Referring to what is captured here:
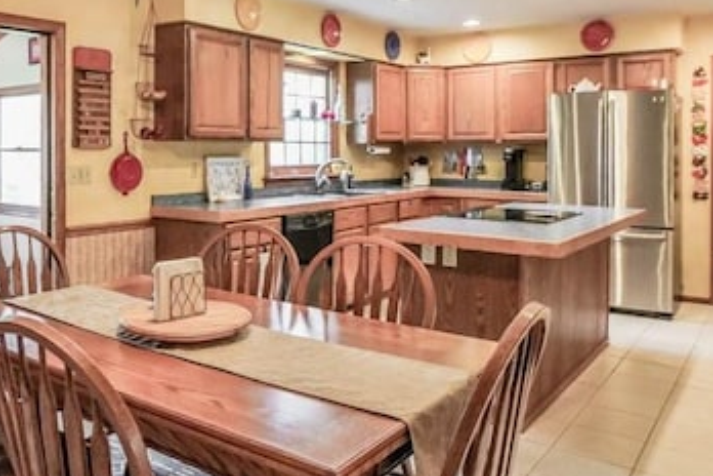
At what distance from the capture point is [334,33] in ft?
18.0

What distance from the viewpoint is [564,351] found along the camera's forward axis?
392 cm

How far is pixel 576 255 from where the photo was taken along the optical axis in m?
4.06

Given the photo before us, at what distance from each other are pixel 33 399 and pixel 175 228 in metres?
3.04

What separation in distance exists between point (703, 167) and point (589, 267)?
91.4 inches

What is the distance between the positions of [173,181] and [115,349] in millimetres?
2815

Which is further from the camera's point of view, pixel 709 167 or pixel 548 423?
pixel 709 167

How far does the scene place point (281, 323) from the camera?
2100 mm

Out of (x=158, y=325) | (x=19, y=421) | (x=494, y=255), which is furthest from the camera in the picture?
(x=494, y=255)

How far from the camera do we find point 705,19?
5.95 m

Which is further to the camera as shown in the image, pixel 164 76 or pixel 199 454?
pixel 164 76

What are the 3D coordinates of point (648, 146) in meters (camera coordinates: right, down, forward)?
(2.14, -0.70, 5.56)

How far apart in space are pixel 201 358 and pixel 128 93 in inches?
111

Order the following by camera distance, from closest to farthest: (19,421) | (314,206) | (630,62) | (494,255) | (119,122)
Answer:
(19,421)
(494,255)
(119,122)
(314,206)
(630,62)

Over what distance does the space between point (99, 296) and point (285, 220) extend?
7.54 feet

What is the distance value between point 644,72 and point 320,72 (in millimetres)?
2607

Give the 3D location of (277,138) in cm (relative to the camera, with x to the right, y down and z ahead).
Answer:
(-57, -71, 488)

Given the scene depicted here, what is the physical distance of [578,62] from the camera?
611 centimetres

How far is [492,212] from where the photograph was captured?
423 centimetres

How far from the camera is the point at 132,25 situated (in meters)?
4.07

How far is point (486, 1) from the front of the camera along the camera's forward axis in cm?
517

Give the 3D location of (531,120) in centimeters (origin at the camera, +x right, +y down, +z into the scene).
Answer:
(150, -105, 633)

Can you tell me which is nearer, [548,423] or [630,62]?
[548,423]
